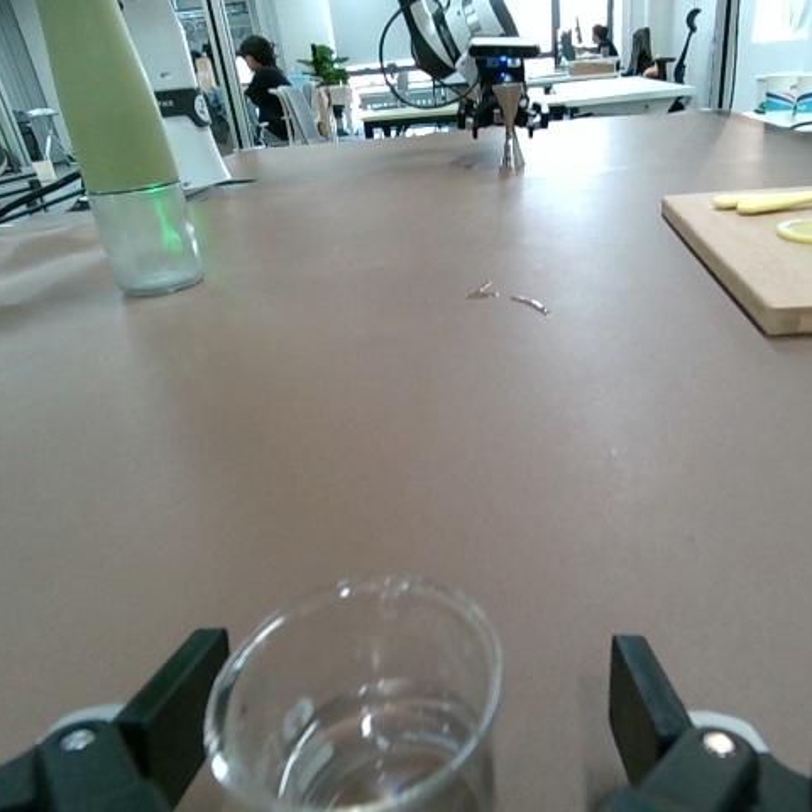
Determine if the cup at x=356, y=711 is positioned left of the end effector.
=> Yes.
